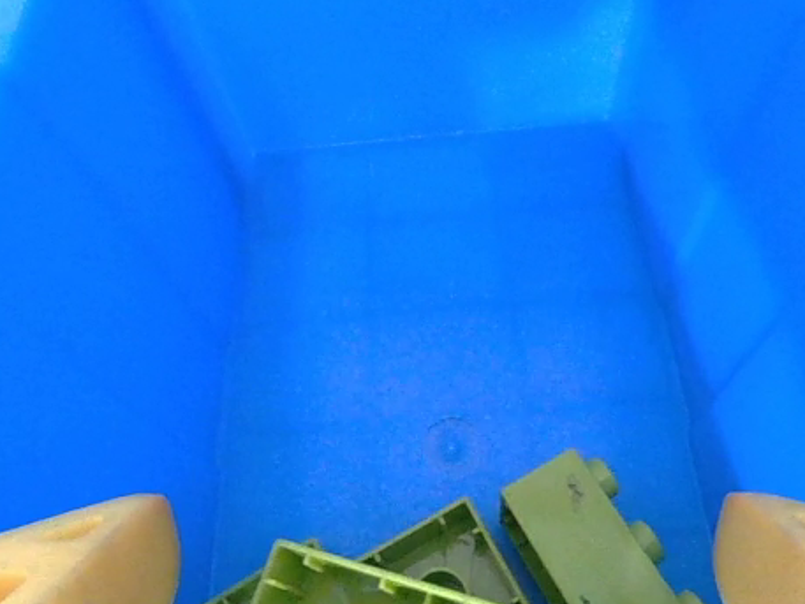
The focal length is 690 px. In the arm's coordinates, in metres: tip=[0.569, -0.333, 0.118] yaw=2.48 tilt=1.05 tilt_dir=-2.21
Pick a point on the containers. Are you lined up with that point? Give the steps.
Containers: pixel (80, 238)
Spot straight below the gripper: (450, 587)
Offset right in the image ≈ -0.069 m
Offset up in the image ≈ 0.056 m
Image right, in the arm's axes = (cos(yaw), sin(yaw)) = (cos(2.48), sin(2.48)) = (-0.789, 0.614)
Image up, in the arm's axes = (-sin(yaw), cos(yaw)) = (-0.614, -0.789)
Move = offset right × image right + offset up × image up = -0.069 × (-0.789, 0.614) + 0.056 × (-0.614, -0.789) = (0.020, -0.087) m
New position = tip + move = (0.569, -0.333) + (0.020, -0.087) = (0.589, -0.420) m
Length of the move = √(0.020² + (-0.087)²) = 0.089 m
Lined up (within 0.02 m)? 0.089 ≥ 0.02, so no
